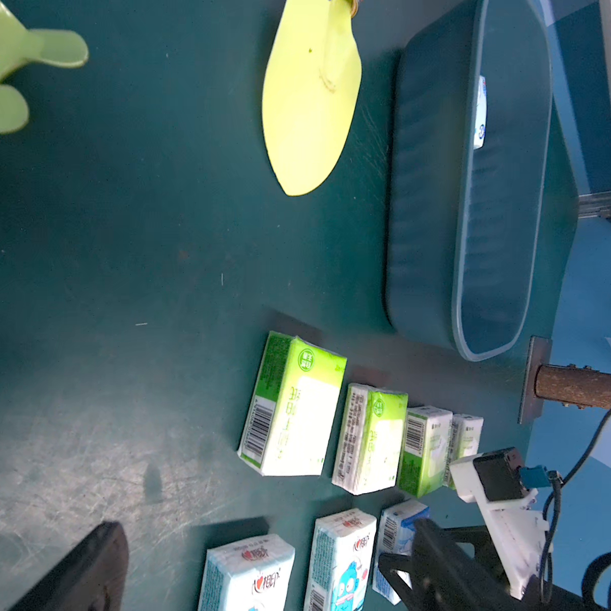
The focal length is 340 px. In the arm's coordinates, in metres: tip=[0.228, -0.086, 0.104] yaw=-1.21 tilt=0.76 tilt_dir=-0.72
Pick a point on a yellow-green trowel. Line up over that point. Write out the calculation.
Yellow-green trowel: pixel (311, 83)
Going straight down, the gripper lands at: (145, 415)
Gap right in the image ≈ 0.100 m
Gap up in the image ≈ 0.165 m
Image right, in the arm's axes = (cos(yaw), sin(yaw)) = (cos(-1.21), sin(-1.21)) = (0.353, -0.936)
Image up, in the arm's axes = (-sin(yaw), cos(yaw)) = (0.936, 0.353)
Move = gap right × image right + gap up × image up = 0.100 × (0.353, -0.936) + 0.165 × (0.936, 0.353) = (0.190, -0.035) m
New position = tip + move = (0.228, -0.086) + (0.190, -0.035) = (0.418, -0.121) m
Length of the move = √(0.190² + (-0.035)²) = 0.193 m
Lined up to begin with (within 0.02 m)? 0.193 ≥ 0.02, so no
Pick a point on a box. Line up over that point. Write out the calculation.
Box: pixel (301, 372)
Going straight down, the gripper lands at: (145, 415)
Gap right in the image ≈ 0.078 m
Gap up in the image ≈ 0.012 m
Image right, in the arm's axes = (cos(yaw), sin(yaw)) = (cos(-1.21), sin(-1.21)) = (0.353, -0.936)
Image up, in the arm's axes = (-sin(yaw), cos(yaw)) = (0.936, 0.353)
Move = gap right × image right + gap up × image up = 0.078 × (0.353, -0.936) + 0.012 × (0.936, 0.353) = (0.039, -0.069) m
New position = tip + move = (0.228, -0.086) + (0.039, -0.069) = (0.267, -0.155) m
Length of the move = √(0.039² + (-0.069)²) = 0.079 m
Lined up to begin with (within 0.02 m)? 0.079 ≥ 0.02, so no
